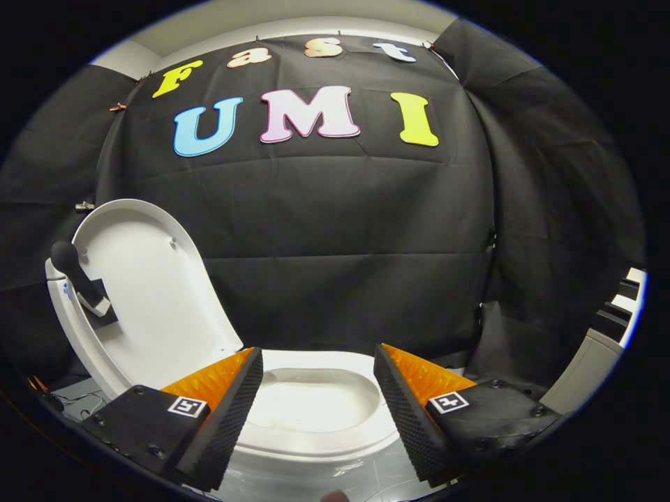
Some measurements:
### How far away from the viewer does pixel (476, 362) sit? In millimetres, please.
787 mm

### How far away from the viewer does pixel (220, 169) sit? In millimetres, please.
717 mm

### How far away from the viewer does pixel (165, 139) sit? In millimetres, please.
681 mm

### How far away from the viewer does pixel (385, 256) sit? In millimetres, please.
776 mm

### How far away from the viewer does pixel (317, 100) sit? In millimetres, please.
710 mm

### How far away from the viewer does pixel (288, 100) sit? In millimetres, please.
706 mm

